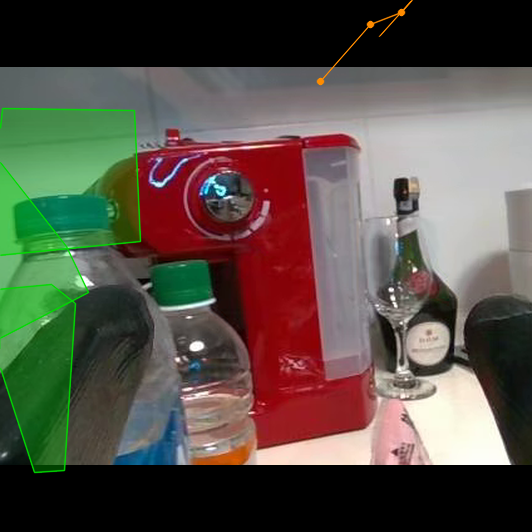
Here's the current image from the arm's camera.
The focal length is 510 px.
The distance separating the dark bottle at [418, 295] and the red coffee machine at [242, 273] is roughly 23.4 cm.
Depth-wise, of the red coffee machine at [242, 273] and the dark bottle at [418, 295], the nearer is the red coffee machine.
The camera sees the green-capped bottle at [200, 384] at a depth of 24.0 cm.
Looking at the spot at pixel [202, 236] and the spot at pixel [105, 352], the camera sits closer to the spot at pixel [105, 352].
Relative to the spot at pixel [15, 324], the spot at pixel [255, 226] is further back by 30.5 cm.
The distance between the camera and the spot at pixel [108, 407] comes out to 7.9 cm.
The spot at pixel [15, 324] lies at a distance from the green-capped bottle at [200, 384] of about 10.6 cm.
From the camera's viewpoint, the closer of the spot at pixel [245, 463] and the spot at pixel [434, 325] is the spot at pixel [245, 463].
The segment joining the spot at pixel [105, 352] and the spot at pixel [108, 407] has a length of 0.9 cm.
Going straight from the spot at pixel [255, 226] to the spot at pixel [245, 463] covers 24.3 cm.
